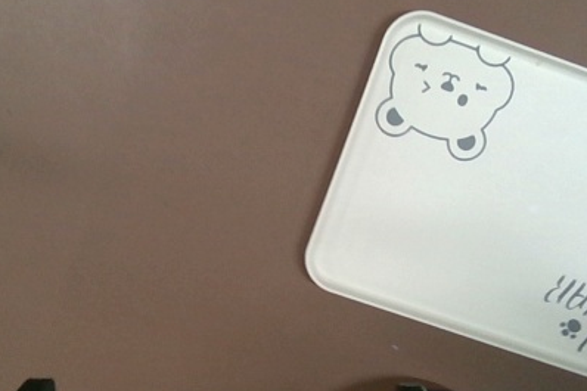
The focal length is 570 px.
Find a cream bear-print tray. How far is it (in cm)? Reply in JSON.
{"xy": [527, 204], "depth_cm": 53.2}
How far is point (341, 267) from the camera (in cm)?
54.3
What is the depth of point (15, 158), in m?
0.537
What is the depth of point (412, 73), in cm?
51.6
